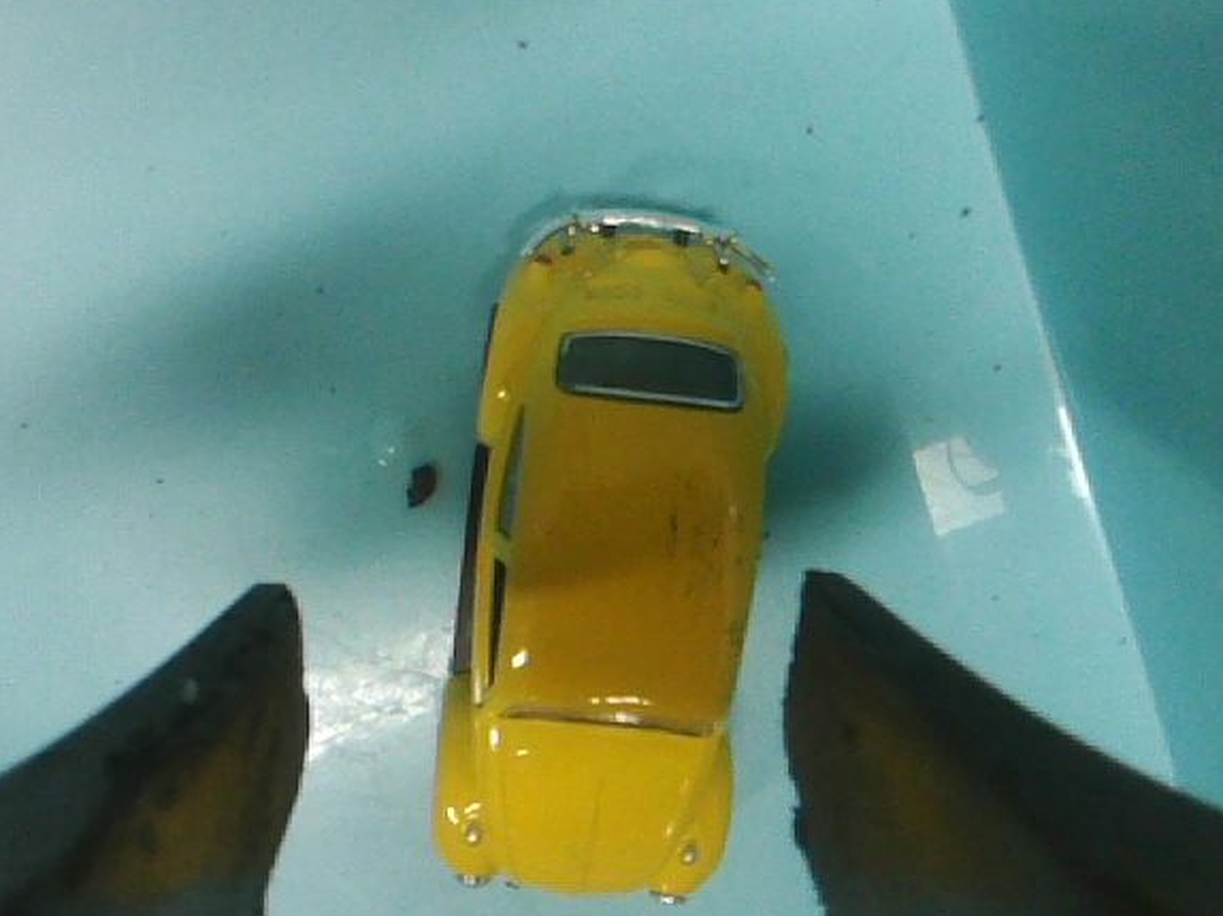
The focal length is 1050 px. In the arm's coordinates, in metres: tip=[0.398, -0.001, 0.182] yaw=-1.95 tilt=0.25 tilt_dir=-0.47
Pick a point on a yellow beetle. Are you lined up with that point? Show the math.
Yellow beetle: pixel (633, 397)
Spot straight below the gripper: (531, 637)
Gap right in the image ≈ 0.013 m
Gap up in the image ≈ 0.032 m
Image right, in the arm's axes = (cos(yaw), sin(yaw)) = (cos(-1.95), sin(-1.95)) = (-0.370, -0.929)
Image up, in the arm's axes = (-sin(yaw), cos(yaw)) = (0.929, -0.370)
Move = gap right · image right + gap up · image up = 0.013 · (-0.370, -0.929) + 0.032 · (0.929, -0.370) = (0.025, -0.024) m
Goal = tip + move = (0.398, -0.001) + (0.025, -0.024) = (0.423, -0.025) m
Length of the move = √(0.025² + (-0.024)²) = 0.035 m
Lined up (within 0.02 m)? 0.035 ≥ 0.02, so no
